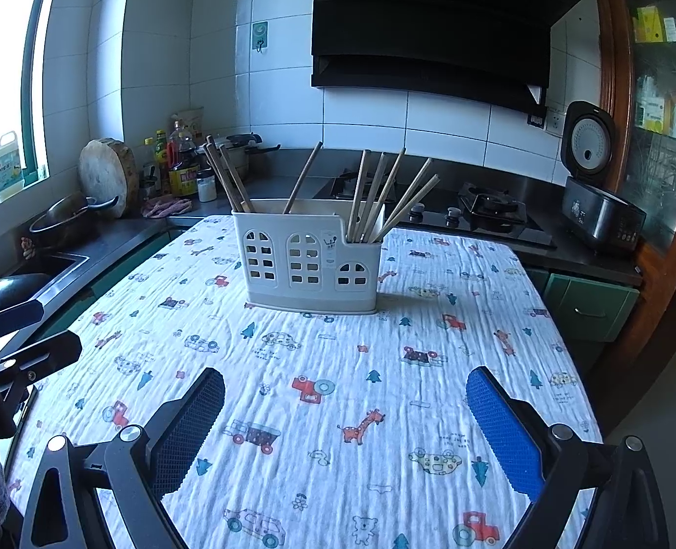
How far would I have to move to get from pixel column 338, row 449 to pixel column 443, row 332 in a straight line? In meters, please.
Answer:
Around 0.221 m
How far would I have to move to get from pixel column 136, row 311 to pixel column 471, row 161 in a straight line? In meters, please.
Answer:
Around 1.203 m
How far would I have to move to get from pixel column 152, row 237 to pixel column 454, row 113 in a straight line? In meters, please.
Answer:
Around 1.156 m
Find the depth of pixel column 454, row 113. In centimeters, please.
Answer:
Around 99.4 cm
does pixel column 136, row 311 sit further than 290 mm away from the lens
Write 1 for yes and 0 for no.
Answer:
1
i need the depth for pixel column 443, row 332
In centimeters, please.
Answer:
Around 39.0 cm
